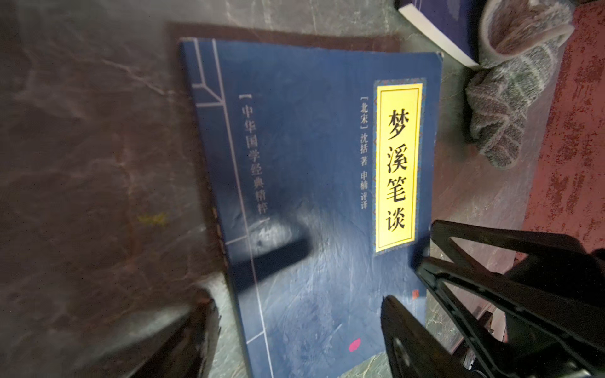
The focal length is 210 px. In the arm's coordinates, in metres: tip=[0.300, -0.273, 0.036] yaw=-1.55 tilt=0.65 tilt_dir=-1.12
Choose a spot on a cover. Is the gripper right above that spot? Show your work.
Cover: at (311, 163)
Going straight down, the gripper lands at: (285, 291)
Offset right in the picture ≈ 0.014 m
Offset up in the picture ≈ 0.059 m
Picture right, in the arm's axes = (cos(yaw), sin(yaw)) = (cos(-1.55), sin(-1.55)) = (0.021, -1.000)
Picture up, in the arm's axes = (-sin(yaw), cos(yaw)) = (1.000, 0.021)
Move = offset right × picture right + offset up × picture up = 0.014 × (0.021, -1.000) + 0.059 × (1.000, 0.021) = (0.059, -0.013) m
Target = tip + move = (0.300, -0.273) + (0.059, -0.013) = (0.359, -0.286) m
Distance to move = √(0.059² + (-0.013)²) = 0.060 m
Lined up (within 0.02 m)? 0.060 ≥ 0.02, so no
